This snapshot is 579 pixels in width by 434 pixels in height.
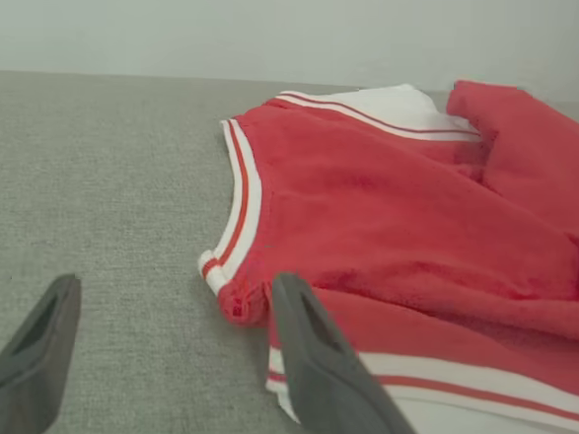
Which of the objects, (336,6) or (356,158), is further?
(336,6)

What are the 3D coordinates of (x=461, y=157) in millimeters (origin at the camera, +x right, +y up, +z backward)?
(105, 36, -339)

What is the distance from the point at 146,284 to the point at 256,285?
49 millimetres

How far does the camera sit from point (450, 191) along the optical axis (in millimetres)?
274

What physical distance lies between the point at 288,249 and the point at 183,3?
455mm

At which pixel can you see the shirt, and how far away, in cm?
(407, 197), 27.4 cm

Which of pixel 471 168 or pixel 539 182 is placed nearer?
pixel 539 182

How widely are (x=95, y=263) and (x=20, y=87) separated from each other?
23.0cm

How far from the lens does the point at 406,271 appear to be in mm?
227

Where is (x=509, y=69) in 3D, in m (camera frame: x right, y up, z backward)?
(0.297, 0.201, -0.770)

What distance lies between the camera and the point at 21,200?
0.226 m

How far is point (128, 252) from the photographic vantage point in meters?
0.213

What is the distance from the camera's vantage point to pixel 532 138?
11.94 inches

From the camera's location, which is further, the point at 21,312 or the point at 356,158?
the point at 356,158

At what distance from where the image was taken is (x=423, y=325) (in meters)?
0.206

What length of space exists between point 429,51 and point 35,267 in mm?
644

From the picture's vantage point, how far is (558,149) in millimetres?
302

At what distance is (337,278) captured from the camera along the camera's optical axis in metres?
0.211
